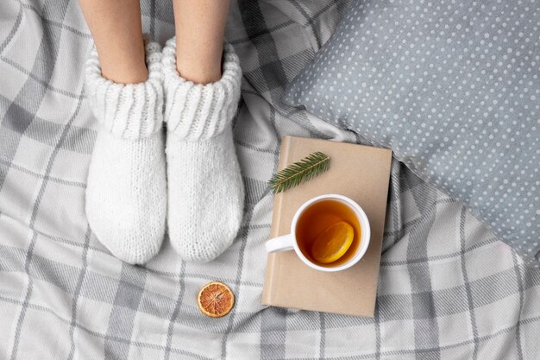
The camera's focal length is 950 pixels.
At its longest, the kraft paper book cover at pixel (350, 183) measures roughly 203 mm.
Taking depth into account, the green fir sprig at pixel (300, 172) and the white knitted sock at pixel (128, 161) are 205 mm apart.
The width across the kraft paper book cover at pixel (350, 183) works out to 134 mm.
